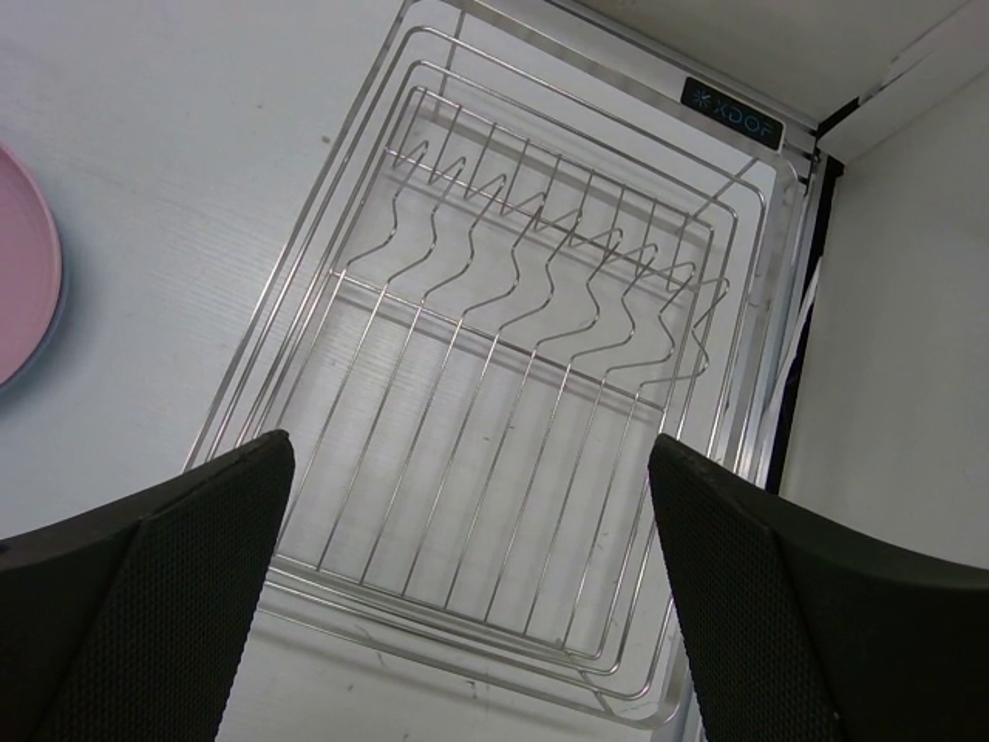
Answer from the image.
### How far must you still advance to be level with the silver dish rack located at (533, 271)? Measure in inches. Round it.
12 in along the approach axis.

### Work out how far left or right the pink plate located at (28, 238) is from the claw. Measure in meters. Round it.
Best guess: 0.31 m to the left.

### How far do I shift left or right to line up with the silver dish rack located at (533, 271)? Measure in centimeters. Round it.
Probably 4 cm to the right.

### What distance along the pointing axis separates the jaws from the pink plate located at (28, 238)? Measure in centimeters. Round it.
Roughly 25 cm ahead of the tips.

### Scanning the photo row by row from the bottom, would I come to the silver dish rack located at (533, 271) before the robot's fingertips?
No.

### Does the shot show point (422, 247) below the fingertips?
No.

